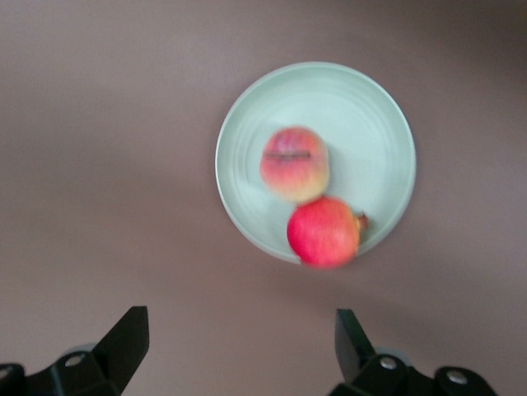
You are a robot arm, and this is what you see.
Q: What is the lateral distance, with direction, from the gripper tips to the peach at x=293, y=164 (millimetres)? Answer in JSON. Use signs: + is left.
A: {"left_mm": -41}
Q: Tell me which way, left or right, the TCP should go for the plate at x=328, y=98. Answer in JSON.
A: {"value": "right"}
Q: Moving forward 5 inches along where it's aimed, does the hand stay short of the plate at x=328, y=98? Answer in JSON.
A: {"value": true}
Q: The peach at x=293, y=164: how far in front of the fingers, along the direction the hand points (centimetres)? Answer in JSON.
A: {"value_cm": 17.3}
